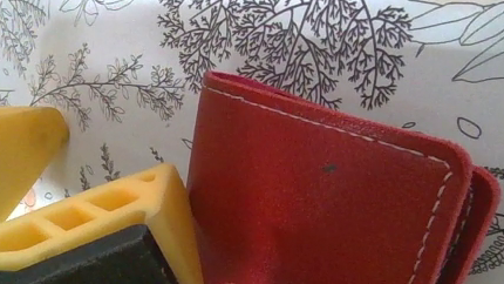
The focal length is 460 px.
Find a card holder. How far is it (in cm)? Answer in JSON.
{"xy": [347, 221], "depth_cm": 7.9}
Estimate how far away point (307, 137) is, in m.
0.084
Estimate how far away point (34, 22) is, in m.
0.204
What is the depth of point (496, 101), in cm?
9.1
